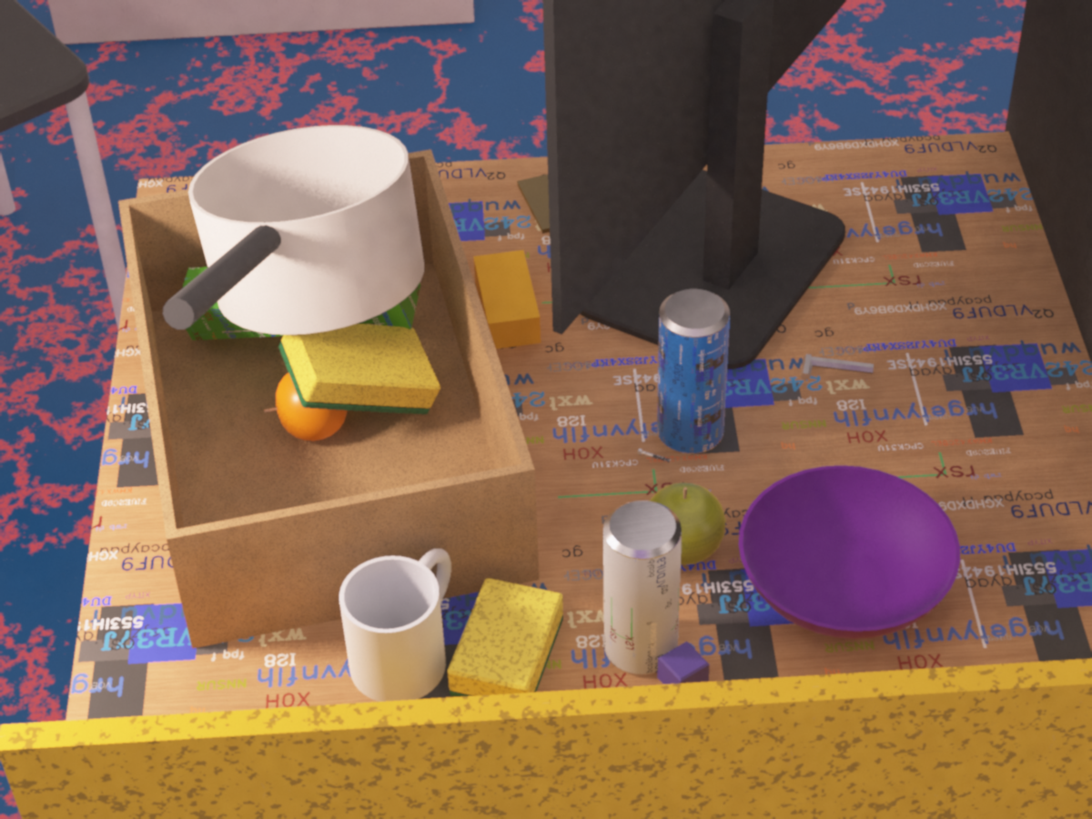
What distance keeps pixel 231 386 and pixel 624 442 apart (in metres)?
0.33

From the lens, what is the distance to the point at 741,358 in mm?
1681

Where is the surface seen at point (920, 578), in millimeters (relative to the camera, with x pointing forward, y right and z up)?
(1507, 275, -124)

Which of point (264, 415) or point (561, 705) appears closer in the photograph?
point (561, 705)

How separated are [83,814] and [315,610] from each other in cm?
23.3

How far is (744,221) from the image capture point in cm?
171.5

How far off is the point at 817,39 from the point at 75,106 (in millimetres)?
1335

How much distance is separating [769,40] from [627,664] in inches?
20.16

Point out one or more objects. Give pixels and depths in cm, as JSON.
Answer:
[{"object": "hex key", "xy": [833, 365], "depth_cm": 167.9}, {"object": "pot", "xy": [308, 254], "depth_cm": 151.3}]

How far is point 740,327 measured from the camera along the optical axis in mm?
1708

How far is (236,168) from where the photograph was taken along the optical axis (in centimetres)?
162.9

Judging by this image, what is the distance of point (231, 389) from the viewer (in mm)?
1680

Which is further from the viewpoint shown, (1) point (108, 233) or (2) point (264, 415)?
(1) point (108, 233)

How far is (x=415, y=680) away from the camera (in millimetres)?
1440

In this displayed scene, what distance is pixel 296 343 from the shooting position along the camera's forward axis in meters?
1.58

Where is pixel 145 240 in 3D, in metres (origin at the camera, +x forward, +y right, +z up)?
(1.697, -0.332, 0.140)

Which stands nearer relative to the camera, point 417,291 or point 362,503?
point 362,503

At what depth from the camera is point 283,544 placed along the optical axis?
1439mm
